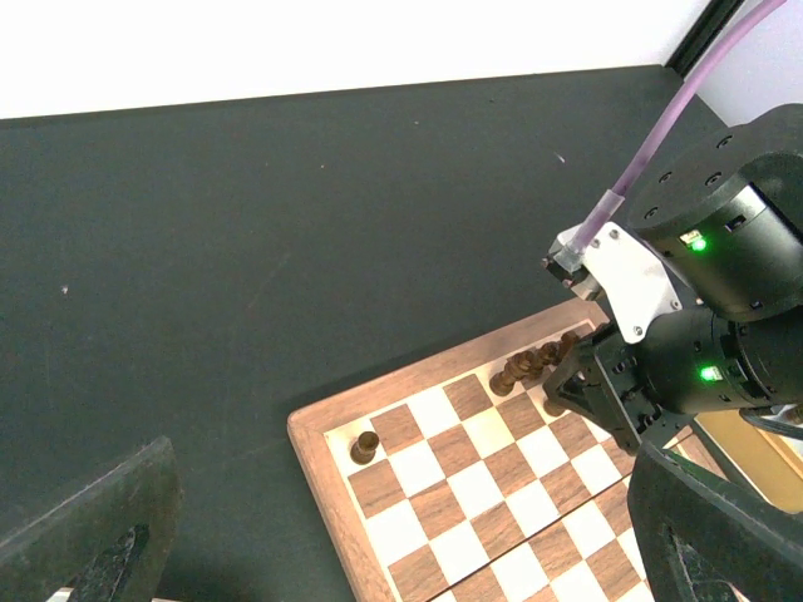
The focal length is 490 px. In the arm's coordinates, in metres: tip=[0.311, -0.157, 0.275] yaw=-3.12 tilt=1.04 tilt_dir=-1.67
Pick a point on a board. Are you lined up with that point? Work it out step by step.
Board: at (486, 498)
Going straight down, the gripper lands at: (322, 578)
Error right in the image ~ 0.105 m
Error up in the image ~ 0.049 m
Image right, in the arm's axes = (cos(yaw), sin(yaw)) = (cos(-3.12), sin(-3.12)) = (-1.000, -0.022)
Image up, in the arm's axes = (-sin(yaw), cos(yaw)) = (0.022, -1.000)
Move = error right * image right + error up * image up = 0.105 * (-1.000, -0.022) + 0.049 * (0.022, -1.000) = (-0.104, -0.051) m
Goal = tip + move = (0.311, -0.157) + (-0.104, -0.051) = (0.207, -0.208) m
Distance to move = sqrt((-0.104)**2 + (-0.051)**2) = 0.116 m
Lined up (within 0.02 m)? 0.116 >= 0.02, so no
